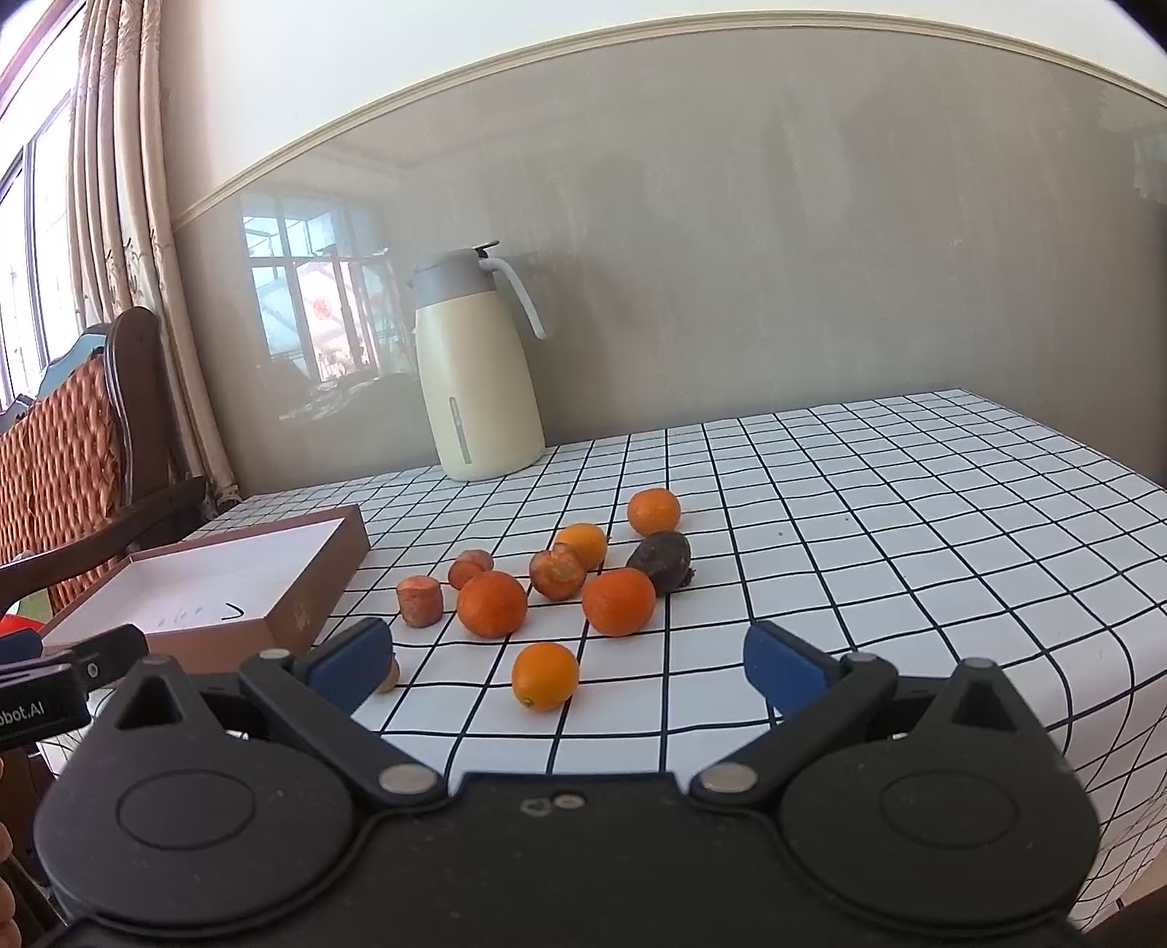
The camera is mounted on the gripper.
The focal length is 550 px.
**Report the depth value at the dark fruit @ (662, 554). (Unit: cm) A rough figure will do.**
~32 centimetres

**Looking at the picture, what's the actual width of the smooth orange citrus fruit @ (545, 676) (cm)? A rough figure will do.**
~3 centimetres

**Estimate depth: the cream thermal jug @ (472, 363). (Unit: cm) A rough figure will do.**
~60 centimetres

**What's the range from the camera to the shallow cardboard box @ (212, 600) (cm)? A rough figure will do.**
~44 centimetres

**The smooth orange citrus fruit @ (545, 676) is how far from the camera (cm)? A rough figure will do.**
~24 centimetres

